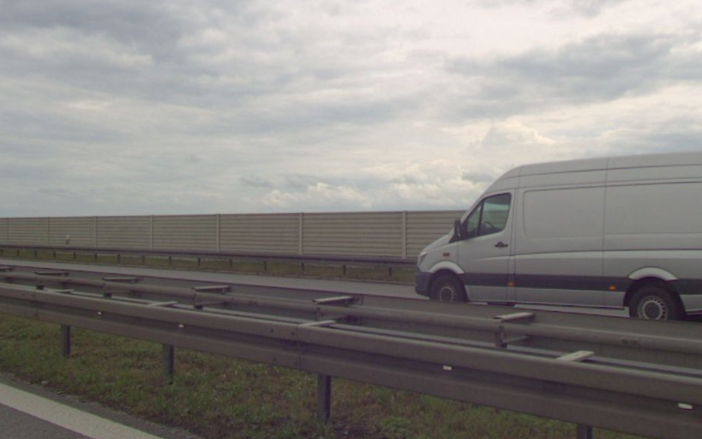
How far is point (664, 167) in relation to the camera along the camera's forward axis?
35.3ft

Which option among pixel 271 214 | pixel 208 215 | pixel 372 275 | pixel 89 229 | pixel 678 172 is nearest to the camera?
pixel 678 172

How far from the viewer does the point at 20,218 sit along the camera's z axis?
44.1 m

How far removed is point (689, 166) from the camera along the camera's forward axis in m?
10.5

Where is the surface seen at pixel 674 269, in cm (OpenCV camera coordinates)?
(454, 68, 1047)

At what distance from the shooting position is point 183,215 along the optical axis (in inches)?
1325

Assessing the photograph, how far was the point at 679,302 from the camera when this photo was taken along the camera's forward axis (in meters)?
10.4

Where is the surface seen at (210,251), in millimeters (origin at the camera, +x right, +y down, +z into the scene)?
(-5519, 1232, 29504)

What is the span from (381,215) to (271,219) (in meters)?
5.63

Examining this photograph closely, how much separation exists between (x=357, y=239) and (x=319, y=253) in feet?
6.56

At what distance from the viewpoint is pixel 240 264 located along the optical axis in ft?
97.4

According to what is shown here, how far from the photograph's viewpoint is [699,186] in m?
10.4

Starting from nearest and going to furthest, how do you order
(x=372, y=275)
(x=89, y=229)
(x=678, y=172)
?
(x=678, y=172) < (x=372, y=275) < (x=89, y=229)

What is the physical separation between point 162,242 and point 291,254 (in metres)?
10.6

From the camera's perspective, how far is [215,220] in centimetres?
3185

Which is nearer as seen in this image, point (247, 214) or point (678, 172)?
point (678, 172)

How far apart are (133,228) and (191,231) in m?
4.65

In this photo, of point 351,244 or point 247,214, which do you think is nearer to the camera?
point 351,244

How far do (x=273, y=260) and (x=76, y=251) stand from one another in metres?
13.8

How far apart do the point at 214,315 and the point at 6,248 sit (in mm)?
33249

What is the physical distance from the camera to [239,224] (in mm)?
31097

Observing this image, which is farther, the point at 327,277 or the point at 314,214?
the point at 314,214

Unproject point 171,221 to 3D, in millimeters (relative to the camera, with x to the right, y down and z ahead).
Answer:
(-8179, 51, 34292)
